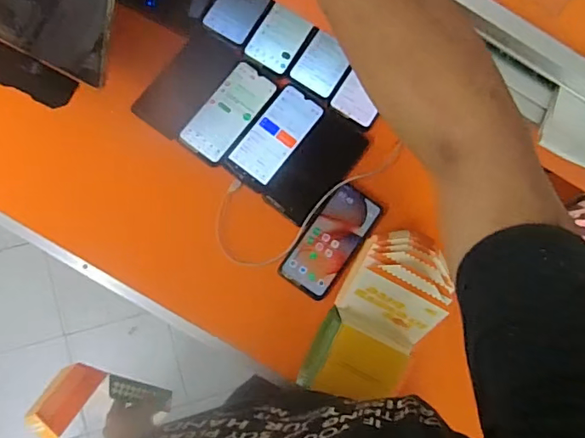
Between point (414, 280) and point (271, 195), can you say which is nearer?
point (414, 280)

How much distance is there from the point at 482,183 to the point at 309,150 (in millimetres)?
479

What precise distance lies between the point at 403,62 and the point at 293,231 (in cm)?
43.8

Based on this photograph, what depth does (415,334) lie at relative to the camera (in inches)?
23.53

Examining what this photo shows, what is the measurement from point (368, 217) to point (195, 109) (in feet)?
1.00

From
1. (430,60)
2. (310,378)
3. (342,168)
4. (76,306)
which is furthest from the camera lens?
(76,306)

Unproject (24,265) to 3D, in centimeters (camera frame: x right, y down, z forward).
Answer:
(-82.4, 14.6, 162.3)

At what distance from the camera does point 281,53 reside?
79.1 centimetres

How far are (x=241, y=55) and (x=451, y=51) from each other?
52.3cm

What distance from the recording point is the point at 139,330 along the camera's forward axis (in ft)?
5.24

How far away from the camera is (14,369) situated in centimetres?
163.8

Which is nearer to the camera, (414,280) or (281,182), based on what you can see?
(414,280)

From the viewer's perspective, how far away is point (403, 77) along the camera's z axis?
33.3 cm

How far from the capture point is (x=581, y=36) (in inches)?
17.59

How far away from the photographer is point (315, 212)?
748 millimetres

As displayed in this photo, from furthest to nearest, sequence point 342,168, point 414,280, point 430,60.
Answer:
point 342,168 → point 414,280 → point 430,60

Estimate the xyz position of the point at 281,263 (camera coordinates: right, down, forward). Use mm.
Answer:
(-15, 65, 732)

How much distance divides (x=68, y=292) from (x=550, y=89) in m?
1.53

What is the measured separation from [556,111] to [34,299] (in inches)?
63.93

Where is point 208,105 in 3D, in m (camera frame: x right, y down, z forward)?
(-0.123, -0.169, 0.772)

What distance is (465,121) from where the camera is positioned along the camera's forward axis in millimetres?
313

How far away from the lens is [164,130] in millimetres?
759

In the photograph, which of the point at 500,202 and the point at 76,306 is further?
the point at 76,306
